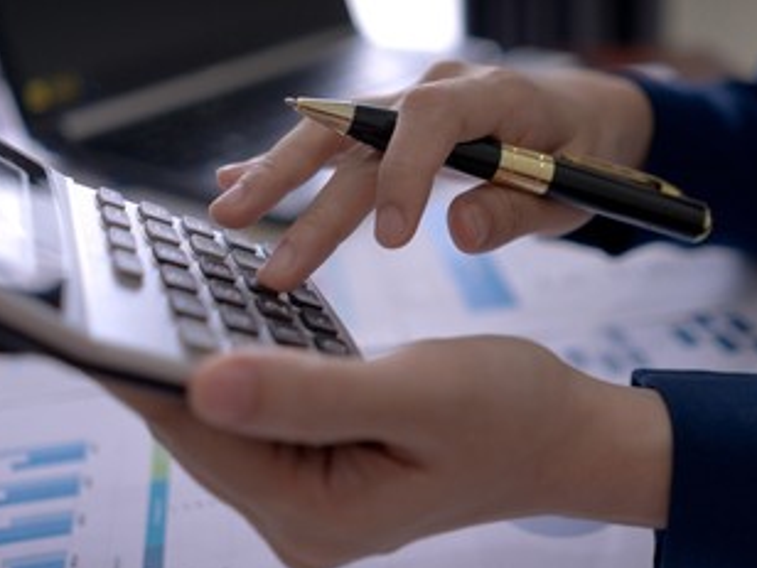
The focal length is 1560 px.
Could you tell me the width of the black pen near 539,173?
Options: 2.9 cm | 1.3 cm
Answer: 1.3 cm
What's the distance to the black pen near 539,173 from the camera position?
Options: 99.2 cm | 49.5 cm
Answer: 49.5 cm
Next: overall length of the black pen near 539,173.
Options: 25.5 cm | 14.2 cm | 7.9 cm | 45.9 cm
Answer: 14.2 cm
